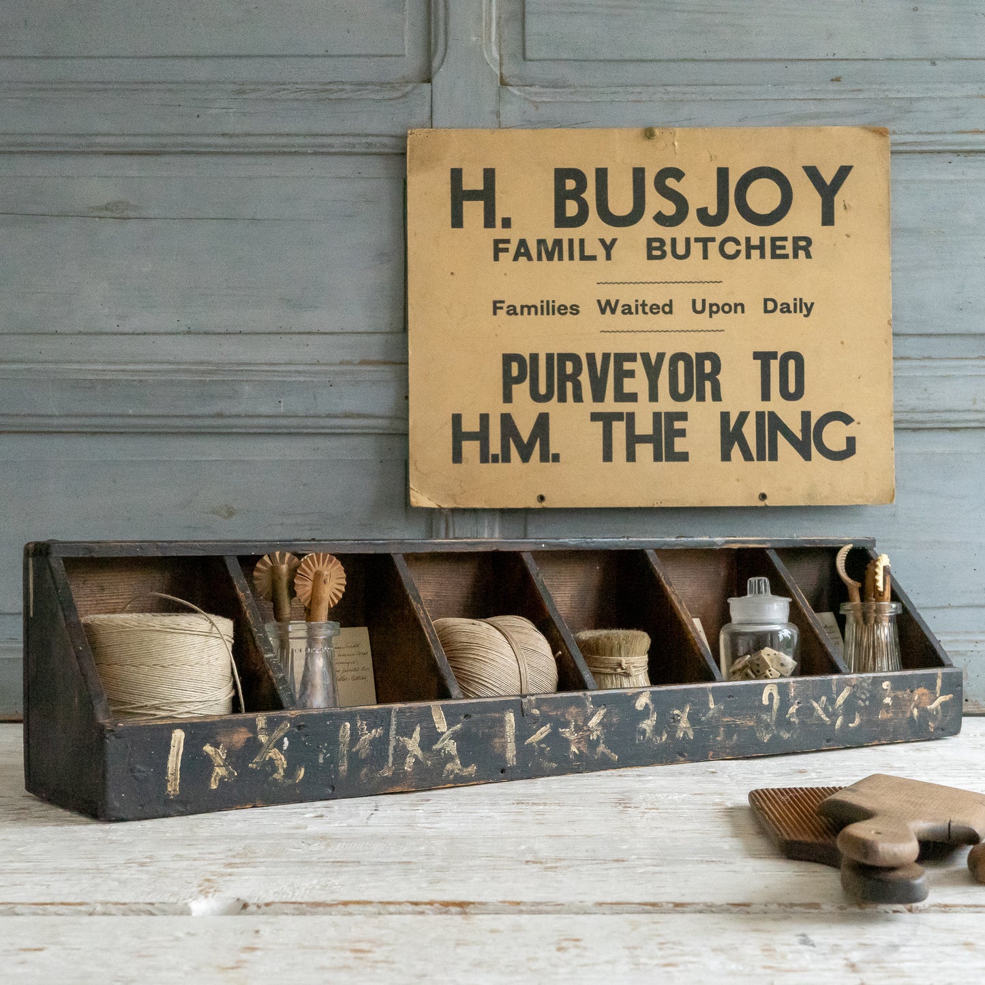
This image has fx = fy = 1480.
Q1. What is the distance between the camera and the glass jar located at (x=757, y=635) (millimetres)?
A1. 1368 mm

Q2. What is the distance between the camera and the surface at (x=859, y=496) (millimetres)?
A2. 1570 mm

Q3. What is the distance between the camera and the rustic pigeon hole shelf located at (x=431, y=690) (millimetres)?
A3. 1217 mm

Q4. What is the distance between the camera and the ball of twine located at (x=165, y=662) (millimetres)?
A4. 1119 mm

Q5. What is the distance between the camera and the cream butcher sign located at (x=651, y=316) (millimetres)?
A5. 1569 mm

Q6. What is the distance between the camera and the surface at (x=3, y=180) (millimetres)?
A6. 1571 mm

